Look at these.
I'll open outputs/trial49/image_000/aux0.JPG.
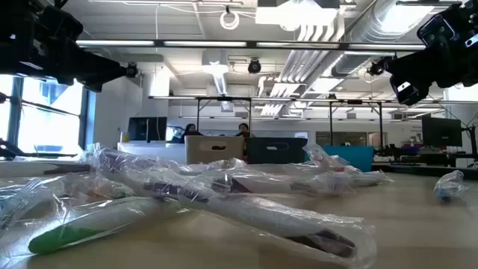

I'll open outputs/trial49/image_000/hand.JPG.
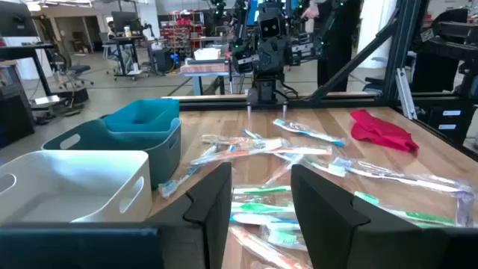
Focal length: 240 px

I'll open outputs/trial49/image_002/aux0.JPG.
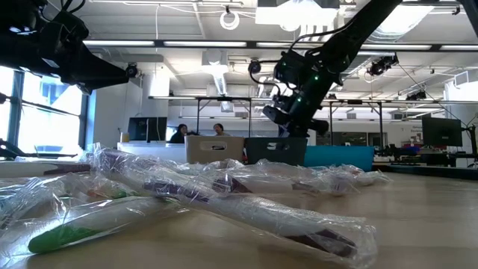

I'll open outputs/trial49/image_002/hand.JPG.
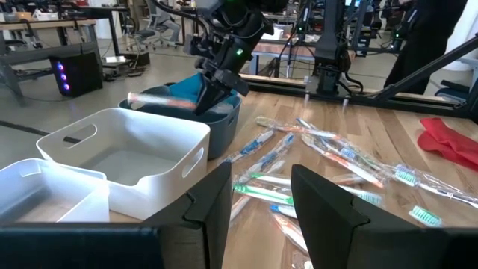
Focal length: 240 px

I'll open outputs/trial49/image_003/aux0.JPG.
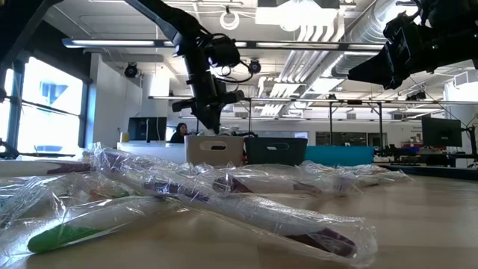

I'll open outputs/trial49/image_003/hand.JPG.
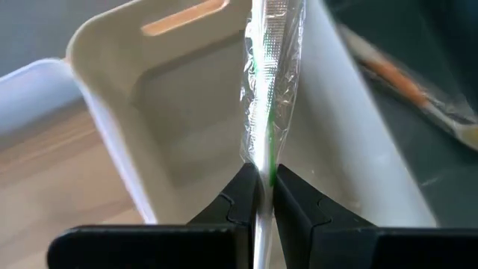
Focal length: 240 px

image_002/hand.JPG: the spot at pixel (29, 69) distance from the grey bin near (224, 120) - 4.502 m
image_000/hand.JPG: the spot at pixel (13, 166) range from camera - 0.338 m
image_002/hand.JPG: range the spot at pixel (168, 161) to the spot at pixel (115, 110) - 0.123 m
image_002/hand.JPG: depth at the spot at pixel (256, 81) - 0.831 m
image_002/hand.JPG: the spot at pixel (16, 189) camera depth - 0.287 m
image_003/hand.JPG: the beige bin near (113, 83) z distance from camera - 0.149 m
